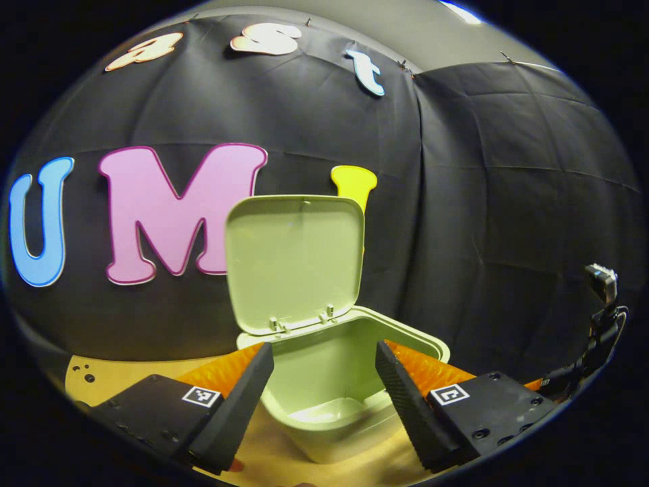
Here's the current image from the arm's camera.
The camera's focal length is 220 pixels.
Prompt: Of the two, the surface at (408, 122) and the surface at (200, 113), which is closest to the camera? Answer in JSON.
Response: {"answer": "surface at (200, 113)"}

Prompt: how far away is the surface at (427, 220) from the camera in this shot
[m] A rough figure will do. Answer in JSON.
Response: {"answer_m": 0.54}

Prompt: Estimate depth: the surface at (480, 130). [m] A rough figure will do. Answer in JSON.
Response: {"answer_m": 0.55}

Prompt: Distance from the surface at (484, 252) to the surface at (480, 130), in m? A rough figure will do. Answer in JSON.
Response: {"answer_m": 0.53}

